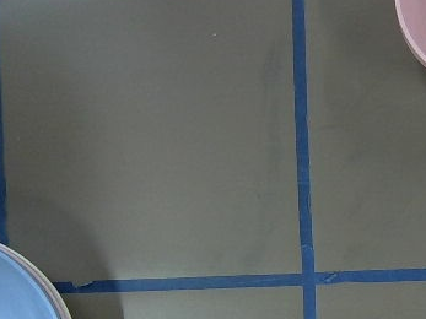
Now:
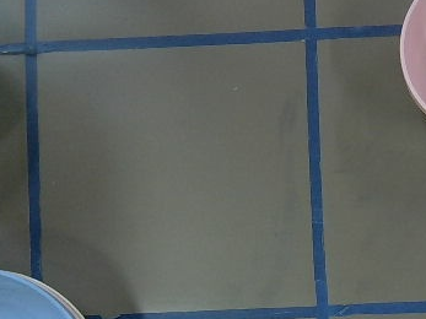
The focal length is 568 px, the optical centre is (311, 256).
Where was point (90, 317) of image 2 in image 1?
[60, 284]
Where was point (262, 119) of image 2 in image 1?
[243, 69]
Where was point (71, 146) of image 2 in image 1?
[36, 98]
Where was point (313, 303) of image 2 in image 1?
[299, 270]
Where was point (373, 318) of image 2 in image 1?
[363, 286]
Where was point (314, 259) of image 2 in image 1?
[300, 223]
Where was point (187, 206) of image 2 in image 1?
[162, 165]
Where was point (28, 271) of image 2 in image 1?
out of view
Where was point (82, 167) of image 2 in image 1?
[48, 121]
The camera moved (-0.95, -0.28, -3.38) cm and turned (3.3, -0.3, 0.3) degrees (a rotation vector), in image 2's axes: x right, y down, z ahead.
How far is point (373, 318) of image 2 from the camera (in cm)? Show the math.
Same point in image 1: (363, 286)
Lens distortion: small
With the camera's turn undone = (363, 286) rotated by (-3.3, 0.3, -0.3) degrees = (366, 319)
Parallax in x = 366 - 373 = -7 px, too small to triangulate
Estimated depth ≈ 49.2 cm
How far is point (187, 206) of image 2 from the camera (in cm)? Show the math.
Same point in image 1: (162, 165)
Lens distortion: small
With the camera's turn undone = (162, 165) rotated by (-3.3, 0.3, -0.3) degrees = (166, 199)
Parallax in x = 166 - 187 = -21 px
Pixels from centre = 166 - 311 = -145 px
Depth = (focal length × move right - pixels from centre × move ahead) / parallax = (568 × (-0.95) - (-145) × (-3.38)) / (-21) = (-539.6 - 490.1) / (-21) = -1029.7 / (-21) = 49.0 cm
